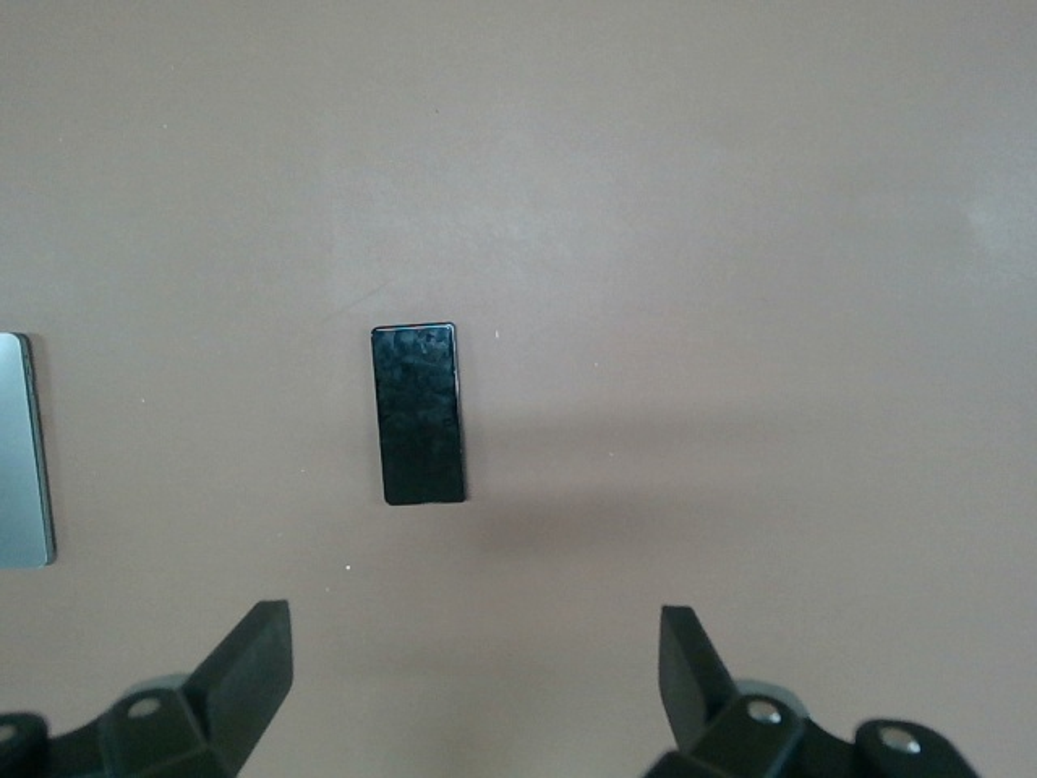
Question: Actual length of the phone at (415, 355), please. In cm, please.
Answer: 15.7 cm.

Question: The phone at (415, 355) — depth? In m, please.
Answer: 0.539 m.

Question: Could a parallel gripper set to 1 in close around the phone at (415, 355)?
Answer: No.

